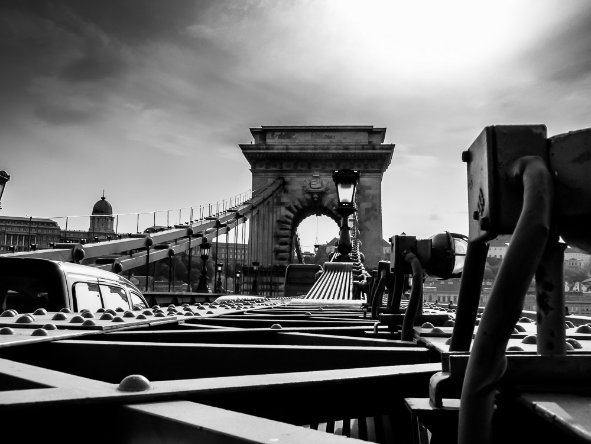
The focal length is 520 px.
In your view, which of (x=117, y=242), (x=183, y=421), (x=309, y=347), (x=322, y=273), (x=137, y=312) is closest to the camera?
(x=183, y=421)

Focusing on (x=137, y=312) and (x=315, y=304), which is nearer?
(x=137, y=312)

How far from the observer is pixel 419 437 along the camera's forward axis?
944mm

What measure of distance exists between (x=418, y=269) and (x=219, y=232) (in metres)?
25.8

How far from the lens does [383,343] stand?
1806mm

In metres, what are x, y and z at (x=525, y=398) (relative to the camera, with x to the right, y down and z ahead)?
(0.33, 0.25, 0.74)

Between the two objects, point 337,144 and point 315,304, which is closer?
point 315,304

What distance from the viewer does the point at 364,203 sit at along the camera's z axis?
32219mm

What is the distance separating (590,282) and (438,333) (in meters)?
1.99

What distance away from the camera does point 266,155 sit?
33062 millimetres

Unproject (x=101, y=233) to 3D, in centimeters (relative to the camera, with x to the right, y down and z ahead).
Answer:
(-854, 51, 2288)

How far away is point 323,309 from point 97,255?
421 inches

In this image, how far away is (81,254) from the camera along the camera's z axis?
39.5ft

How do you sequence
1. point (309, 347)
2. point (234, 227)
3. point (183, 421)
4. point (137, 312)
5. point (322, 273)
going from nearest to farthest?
point (183, 421)
point (309, 347)
point (137, 312)
point (322, 273)
point (234, 227)

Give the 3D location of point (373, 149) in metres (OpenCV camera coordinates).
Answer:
(4.90, -4.57, 32.81)

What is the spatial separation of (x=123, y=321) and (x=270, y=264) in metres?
30.1

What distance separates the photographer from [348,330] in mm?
2373

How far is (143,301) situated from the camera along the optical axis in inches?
244

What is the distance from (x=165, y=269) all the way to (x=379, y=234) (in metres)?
37.0

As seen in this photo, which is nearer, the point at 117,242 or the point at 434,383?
the point at 434,383

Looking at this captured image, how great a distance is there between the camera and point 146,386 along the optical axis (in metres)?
0.88

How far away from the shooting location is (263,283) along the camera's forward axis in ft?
98.9

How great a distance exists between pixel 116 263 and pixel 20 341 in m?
15.3
